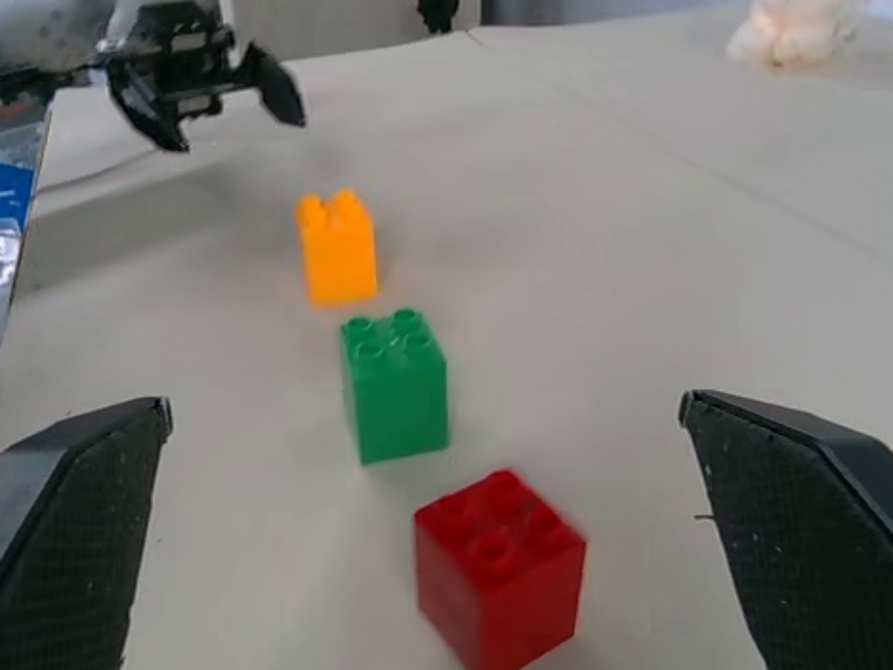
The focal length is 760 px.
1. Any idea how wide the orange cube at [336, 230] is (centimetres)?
3
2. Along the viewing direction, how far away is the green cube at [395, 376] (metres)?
0.24
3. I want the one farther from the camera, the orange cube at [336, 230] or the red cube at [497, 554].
orange cube
